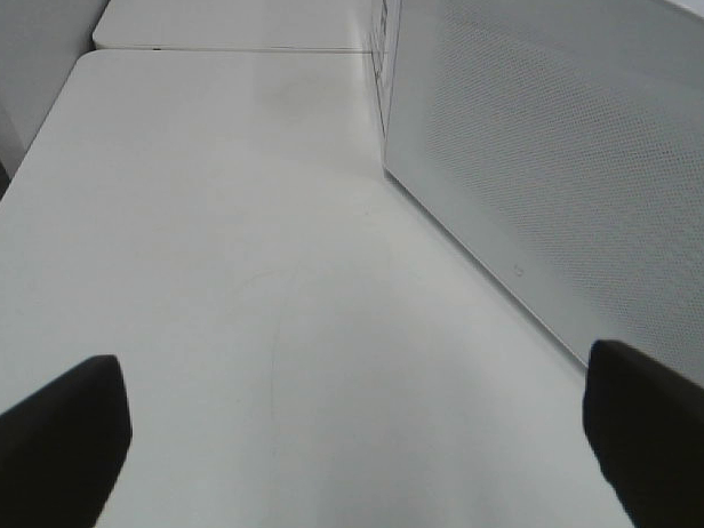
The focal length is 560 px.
the surface at (x=426, y=270) camera depth: 47.6 cm
depth order the surface at (x=71, y=480) vs the surface at (x=151, y=380) - farther: the surface at (x=151, y=380)
the surface at (x=602, y=280) camera distance: 35.8 cm
the surface at (x=57, y=497) distance to camera: 9.7 cm
lens-to-surface at (x=256, y=380) distance: 40.5 cm
